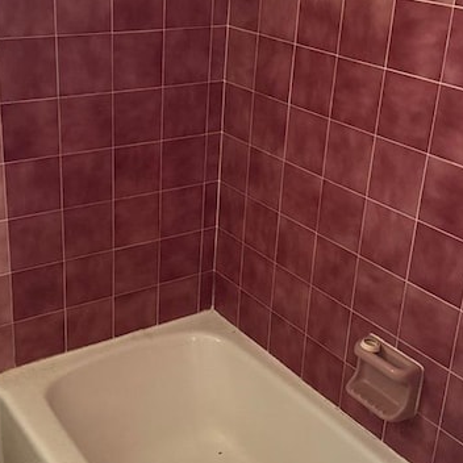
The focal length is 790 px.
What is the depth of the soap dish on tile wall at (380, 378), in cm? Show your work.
Endpoints: (354, 350), (421, 393)
True size ~ 18.2 cm
Size in the image = sqrt((421 - 354)**2 + (393 - 350)**2) = 80 px
Depth = focal length * true size / size in the image = 790 * 18.2 / 80 = 179.7 cm
